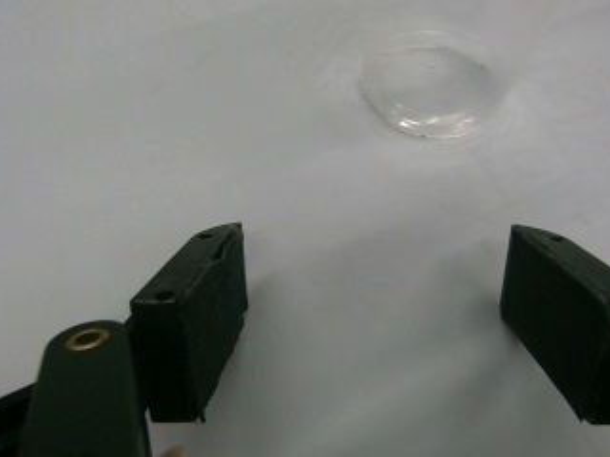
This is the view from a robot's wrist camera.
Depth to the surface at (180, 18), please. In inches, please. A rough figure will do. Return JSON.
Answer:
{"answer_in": 7}
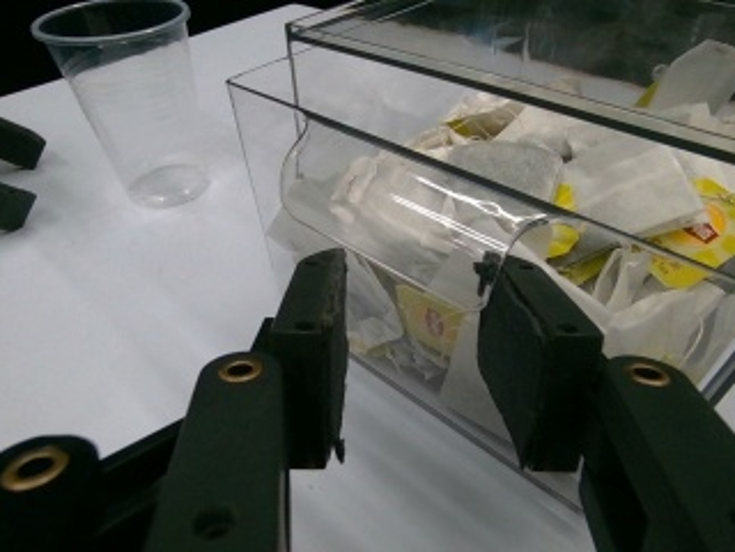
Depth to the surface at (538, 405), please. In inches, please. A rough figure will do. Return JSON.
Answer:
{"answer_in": 3}
